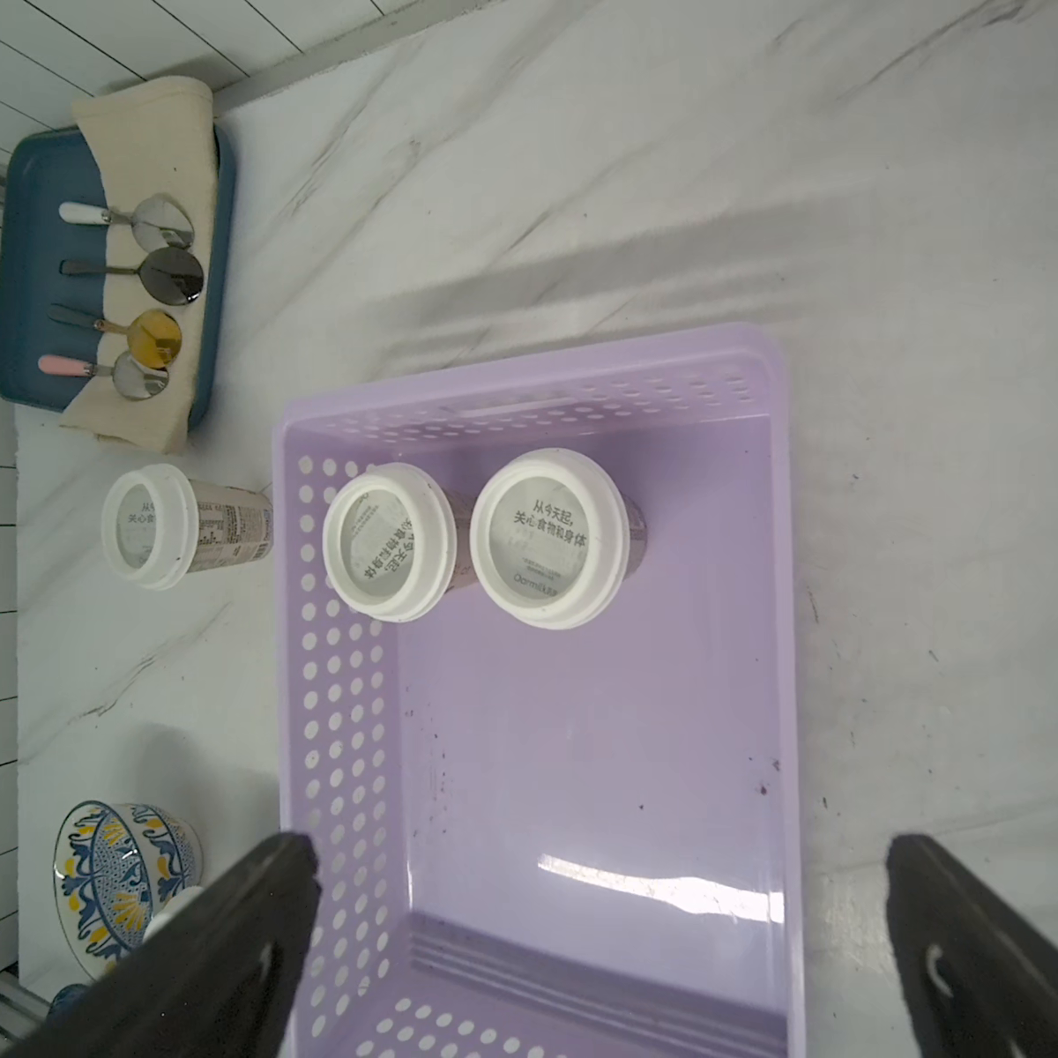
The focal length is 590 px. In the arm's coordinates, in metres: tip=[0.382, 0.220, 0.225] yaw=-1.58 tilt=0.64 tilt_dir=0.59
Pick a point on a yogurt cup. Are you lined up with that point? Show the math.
Yogurt cup: at (555, 526)
Where the gripper would land if lowered straight down: (770, 663)
Gap right in the picture: about -0.077 m
Gap up in the picture: about 0.058 m
Picture right, in the arm's axes = (cos(yaw), sin(yaw)) = (cos(-1.58), sin(-1.58)) = (-0.009, -1.000)
Picture up, in the arm's axes = (-sin(yaw), cos(yaw)) = (1.000, -0.009)
Move = gap right * picture right + gap up * picture up = -0.077 * (-0.009, -1.000) + 0.058 * (1.000, -0.009) = (0.059, 0.076) m
New position = tip + move = (0.382, 0.220) + (0.059, 0.076) = (0.441, 0.296) m
Length of the move = sqrt(0.059^2 + 0.076^2) = 0.096 m
Lined up (within 0.02 m)? 0.096 >= 0.02, so no
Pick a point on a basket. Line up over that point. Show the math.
Basket: at (543, 791)
Where the gripper would land if lowered straight down: (770, 663)
Gap right in the picture: about -0.124 m
Gap up in the picture: about -0.076 m
Picture right, in the arm's axes = (cos(yaw), sin(yaw)) = (cos(-1.58), sin(-1.58)) = (-0.009, -1.000)
Picture up, in the arm's axes = (-sin(yaw), cos(yaw)) = (1.000, -0.009)
Move = gap right * picture right + gap up * picture up = -0.124 * (-0.009, -1.000) + (-0.076) * (1.000, -0.009) = (-0.075, 0.125) m
New position = tip + move = (0.382, 0.220) + (-0.075, 0.125) = (0.307, 0.345) m
Length of the move = sqrt((-0.075)^2 + 0.125^2) = 0.146 m
Lined up before the move (within 0.02 m)? 0.146 >= 0.02, so no
